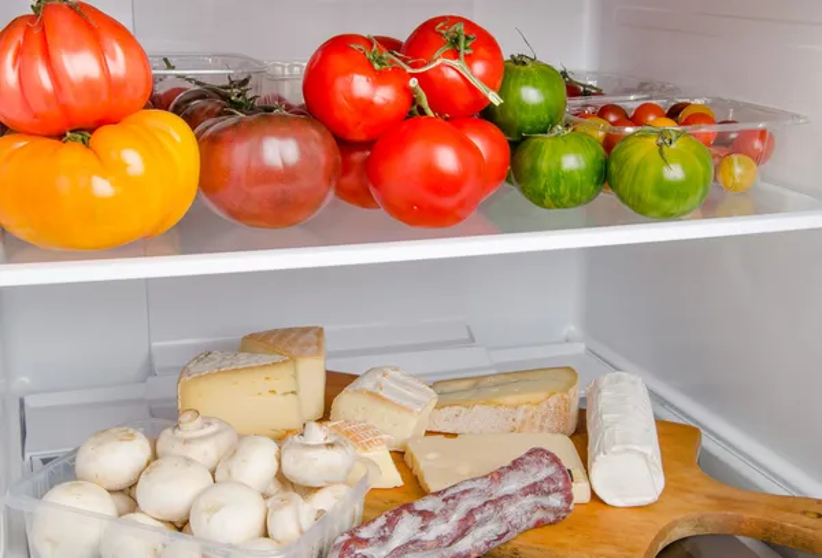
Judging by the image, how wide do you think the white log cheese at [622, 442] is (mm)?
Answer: Around 48 mm.
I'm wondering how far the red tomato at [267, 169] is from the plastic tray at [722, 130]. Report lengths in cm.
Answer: Around 31.2 cm.
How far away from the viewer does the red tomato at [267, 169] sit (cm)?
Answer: Around 95.6 cm.
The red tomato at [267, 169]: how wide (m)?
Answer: Around 0.084 m.
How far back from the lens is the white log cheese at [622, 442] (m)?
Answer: Around 1.085 m.
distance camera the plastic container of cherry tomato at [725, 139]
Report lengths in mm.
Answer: Around 1068 mm.
